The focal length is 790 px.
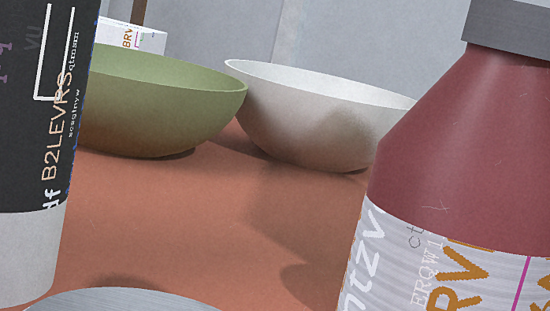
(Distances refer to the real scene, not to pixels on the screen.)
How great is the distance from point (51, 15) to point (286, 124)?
0.365 metres

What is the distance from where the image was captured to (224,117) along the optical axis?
58.6 cm

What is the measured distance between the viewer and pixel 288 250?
1.494 feet

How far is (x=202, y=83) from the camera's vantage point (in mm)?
685

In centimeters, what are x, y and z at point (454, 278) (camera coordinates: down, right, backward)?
(3.2, 4.6, -20.2)

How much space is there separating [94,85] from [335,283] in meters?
0.219

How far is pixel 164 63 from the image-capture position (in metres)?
0.698

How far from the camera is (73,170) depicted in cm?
52.0

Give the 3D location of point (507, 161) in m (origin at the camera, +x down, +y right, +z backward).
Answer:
(0.001, 0.059, -0.199)

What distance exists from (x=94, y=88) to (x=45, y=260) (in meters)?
0.223

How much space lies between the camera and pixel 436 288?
0.204 metres

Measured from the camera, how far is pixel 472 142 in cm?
20.2

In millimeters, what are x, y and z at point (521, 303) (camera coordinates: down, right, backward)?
(39, 64, -205)

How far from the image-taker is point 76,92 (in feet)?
1.018

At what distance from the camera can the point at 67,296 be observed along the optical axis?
251 millimetres

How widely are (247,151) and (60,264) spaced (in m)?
0.348
